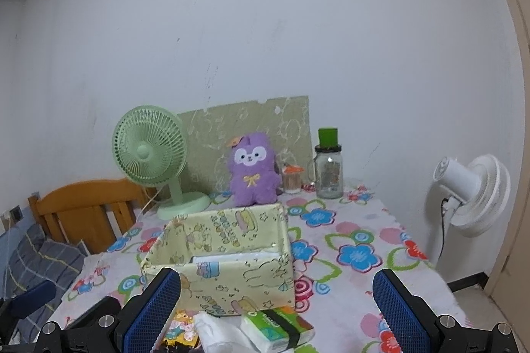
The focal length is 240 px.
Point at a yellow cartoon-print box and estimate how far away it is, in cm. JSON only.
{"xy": [228, 286], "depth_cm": 26.8}
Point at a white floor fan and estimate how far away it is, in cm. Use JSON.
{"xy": [478, 188], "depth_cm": 52.9}
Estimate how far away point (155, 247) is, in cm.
31.0
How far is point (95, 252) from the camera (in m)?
0.873
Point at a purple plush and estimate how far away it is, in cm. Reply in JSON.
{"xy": [255, 181], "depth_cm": 62.2}
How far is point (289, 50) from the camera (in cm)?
59.7
